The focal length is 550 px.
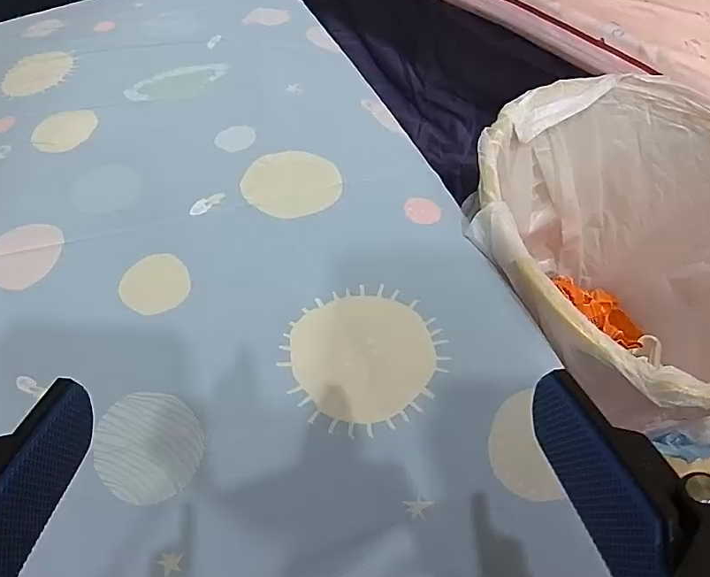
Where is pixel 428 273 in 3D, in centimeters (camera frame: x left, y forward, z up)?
(-3.5, 25.5, 0.7)

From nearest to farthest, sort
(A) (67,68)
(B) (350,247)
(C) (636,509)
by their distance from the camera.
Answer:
(C) (636,509) < (B) (350,247) < (A) (67,68)

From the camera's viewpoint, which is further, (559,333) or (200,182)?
(200,182)

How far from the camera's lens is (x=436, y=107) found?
28.86 inches

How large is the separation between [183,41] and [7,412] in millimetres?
304

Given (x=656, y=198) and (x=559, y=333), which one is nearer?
(x=559, y=333)

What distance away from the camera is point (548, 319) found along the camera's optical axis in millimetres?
236

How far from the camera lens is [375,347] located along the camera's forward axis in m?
0.232

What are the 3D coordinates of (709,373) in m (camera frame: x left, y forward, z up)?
(-0.289, 0.372, -0.078)

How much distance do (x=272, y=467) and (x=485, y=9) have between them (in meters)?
0.394

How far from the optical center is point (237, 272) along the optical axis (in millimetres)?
250

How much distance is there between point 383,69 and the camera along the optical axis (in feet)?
2.444

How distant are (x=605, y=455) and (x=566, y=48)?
38.7 cm

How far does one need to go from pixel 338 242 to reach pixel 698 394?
18.6cm

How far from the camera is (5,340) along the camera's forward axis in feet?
0.713

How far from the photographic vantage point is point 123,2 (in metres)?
0.415

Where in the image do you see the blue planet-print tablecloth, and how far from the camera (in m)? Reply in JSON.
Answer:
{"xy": [59, 210], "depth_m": 0.265}

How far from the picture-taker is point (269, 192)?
282mm
